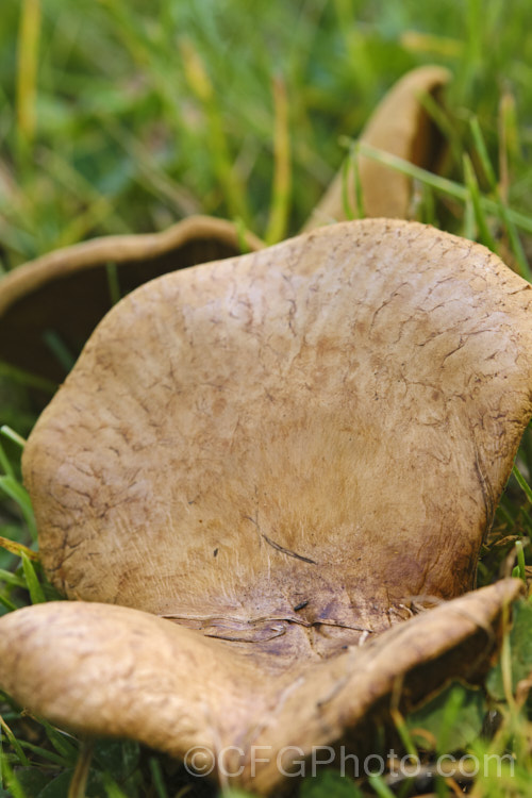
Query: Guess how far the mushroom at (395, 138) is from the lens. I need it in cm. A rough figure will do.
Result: 25 centimetres
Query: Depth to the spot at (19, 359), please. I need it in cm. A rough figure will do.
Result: 27 centimetres
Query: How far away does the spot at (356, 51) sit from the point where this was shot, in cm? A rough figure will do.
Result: 31 centimetres
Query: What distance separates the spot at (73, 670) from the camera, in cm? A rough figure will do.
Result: 16 centimetres
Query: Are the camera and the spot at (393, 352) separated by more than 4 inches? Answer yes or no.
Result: yes
